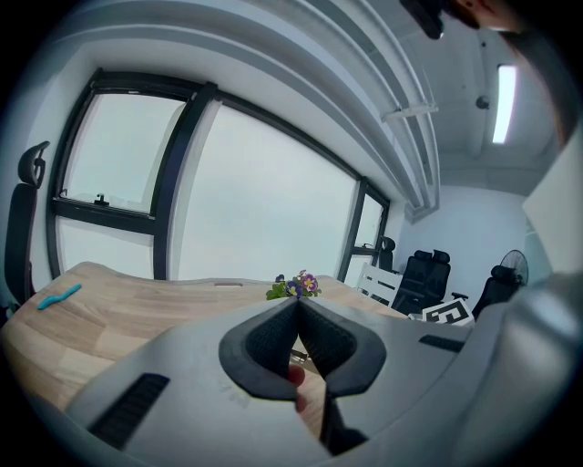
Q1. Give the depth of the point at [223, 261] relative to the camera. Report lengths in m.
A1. It's 0.883 metres away.

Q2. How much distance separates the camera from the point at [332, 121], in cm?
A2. Approximately 75.7 centimetres.

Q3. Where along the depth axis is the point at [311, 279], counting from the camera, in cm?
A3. I'd estimate 47.4 centimetres.

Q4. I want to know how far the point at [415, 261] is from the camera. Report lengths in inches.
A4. Its depth is about 75.3 inches.

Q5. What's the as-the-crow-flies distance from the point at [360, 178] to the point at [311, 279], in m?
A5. roughly 1.454 metres

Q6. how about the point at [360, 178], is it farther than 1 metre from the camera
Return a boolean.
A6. True

